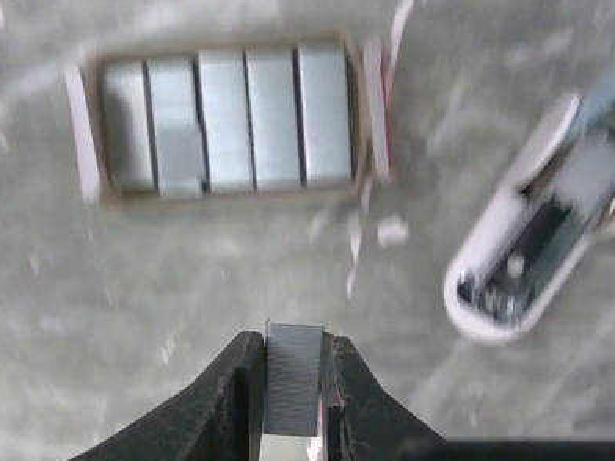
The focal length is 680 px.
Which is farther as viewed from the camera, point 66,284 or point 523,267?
point 66,284

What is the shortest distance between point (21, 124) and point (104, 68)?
0.032 m

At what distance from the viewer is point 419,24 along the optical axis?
0.183 m

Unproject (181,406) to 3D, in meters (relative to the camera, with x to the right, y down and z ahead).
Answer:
(-0.019, 0.027, 0.101)

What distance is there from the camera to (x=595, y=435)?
0.192m

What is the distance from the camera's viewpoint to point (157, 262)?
0.654ft

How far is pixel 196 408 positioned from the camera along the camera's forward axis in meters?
0.100

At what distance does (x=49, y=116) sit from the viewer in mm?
197

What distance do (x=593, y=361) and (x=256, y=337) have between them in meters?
0.102

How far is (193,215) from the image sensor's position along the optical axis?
0.644ft

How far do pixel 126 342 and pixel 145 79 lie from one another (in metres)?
0.077

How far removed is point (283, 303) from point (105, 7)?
9.6 cm

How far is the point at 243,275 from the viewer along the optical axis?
19.7cm

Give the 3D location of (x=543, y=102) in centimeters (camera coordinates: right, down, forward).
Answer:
(6.3, -3.4, 18.3)

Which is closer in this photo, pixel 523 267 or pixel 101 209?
pixel 523 267

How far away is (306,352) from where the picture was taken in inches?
5.94

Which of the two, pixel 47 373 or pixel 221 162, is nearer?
pixel 221 162

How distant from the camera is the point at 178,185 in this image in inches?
7.37

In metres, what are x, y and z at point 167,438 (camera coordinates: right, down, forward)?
(-0.018, 0.027, 0.088)

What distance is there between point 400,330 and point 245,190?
5.9cm

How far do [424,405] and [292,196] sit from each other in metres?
0.072
